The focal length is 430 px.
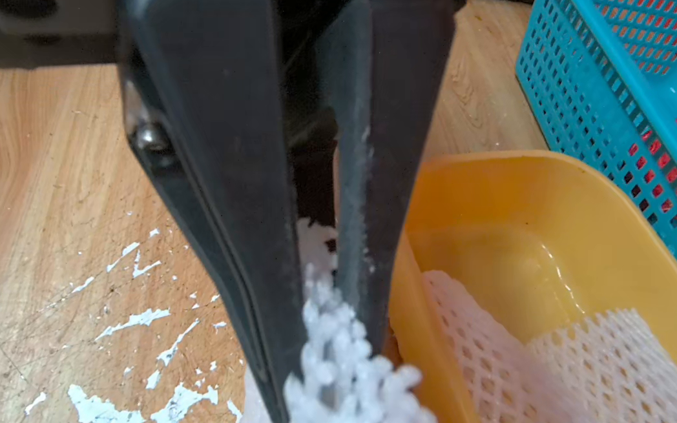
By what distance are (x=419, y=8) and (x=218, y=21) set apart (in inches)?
1.53

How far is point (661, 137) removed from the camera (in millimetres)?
261

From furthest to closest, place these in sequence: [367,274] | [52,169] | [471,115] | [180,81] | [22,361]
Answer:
[471,115] > [52,169] > [22,361] > [367,274] > [180,81]

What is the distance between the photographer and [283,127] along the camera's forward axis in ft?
0.251

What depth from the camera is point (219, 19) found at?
6.9cm

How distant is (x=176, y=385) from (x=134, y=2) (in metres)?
0.195

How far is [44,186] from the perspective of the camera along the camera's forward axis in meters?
0.257

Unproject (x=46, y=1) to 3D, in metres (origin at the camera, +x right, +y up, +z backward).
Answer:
(-0.045, 0.030, -0.065)

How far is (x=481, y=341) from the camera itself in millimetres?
213

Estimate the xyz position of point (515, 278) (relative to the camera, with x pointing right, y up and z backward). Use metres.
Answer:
(0.121, -0.043, -0.306)

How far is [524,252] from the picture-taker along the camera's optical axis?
0.321 meters

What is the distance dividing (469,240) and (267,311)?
0.254 metres

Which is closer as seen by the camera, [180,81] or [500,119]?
[180,81]

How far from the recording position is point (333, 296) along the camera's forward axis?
94 mm

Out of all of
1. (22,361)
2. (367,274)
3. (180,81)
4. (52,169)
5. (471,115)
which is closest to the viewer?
(180,81)

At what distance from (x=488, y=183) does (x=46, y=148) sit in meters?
0.287

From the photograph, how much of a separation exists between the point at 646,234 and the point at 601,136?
87 mm

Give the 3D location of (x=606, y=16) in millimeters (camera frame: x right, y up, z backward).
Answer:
(262, 178, -452)

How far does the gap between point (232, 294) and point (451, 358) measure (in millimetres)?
138

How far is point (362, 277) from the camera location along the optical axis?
0.300ft

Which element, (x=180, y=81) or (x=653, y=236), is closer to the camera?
(x=180, y=81)

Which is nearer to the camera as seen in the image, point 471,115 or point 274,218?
point 274,218

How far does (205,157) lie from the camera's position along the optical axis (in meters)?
0.072
